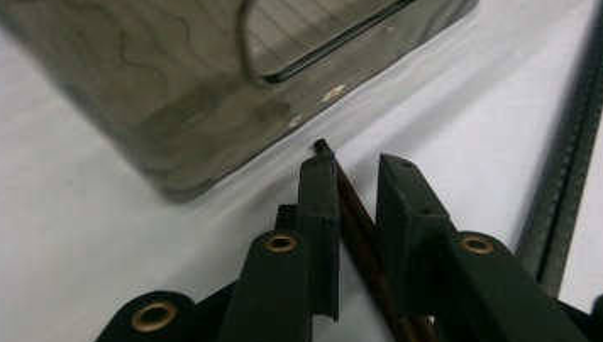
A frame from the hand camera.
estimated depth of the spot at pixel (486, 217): 11.4 centimetres.
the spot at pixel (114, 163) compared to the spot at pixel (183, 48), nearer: The spot at pixel (183, 48).
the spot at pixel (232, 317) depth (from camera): 5.3 centimetres.
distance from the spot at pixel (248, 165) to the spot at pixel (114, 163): 4.4 centimetres.
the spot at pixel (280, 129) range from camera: 11.9 centimetres.
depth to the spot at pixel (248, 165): 12.3 centimetres.
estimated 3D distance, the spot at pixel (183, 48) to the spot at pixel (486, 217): 10.0 centimetres.
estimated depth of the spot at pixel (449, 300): 6.6 centimetres.
